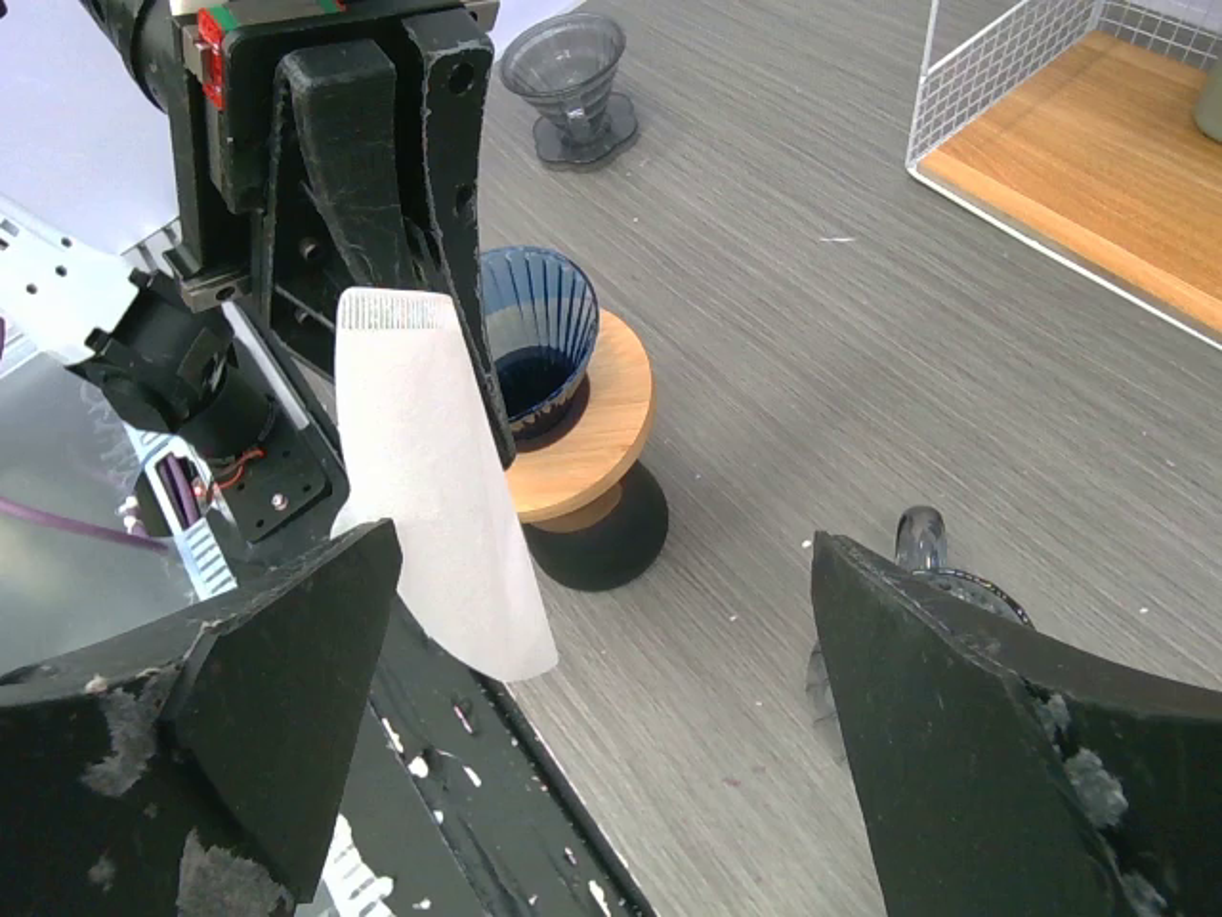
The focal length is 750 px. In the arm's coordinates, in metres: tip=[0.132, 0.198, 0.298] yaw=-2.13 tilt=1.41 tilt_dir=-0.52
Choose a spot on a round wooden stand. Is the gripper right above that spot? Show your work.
Round wooden stand: at (600, 533)
Where the gripper would land: (739, 763)
Offset right in the image ~ -0.062 m
Offset up in the image ~ 0.112 m
Image right, in the arm's axes = (cos(yaw), sin(yaw)) = (cos(-2.13), sin(-2.13)) = (-0.531, -0.848)
Image up, in the arm's axes = (-sin(yaw), cos(yaw)) = (0.848, -0.531)
Move = offset right * image right + offset up * image up = -0.062 * (-0.531, -0.848) + 0.112 * (0.848, -0.531) = (0.128, -0.007) m
New position = tip + move = (0.132, 0.198) + (0.128, -0.007) = (0.260, 0.191) m
Length of the move = sqrt(0.128**2 + (-0.007)**2) = 0.128 m
Lined up (within 0.02 m)? 0.128 >= 0.02, so no
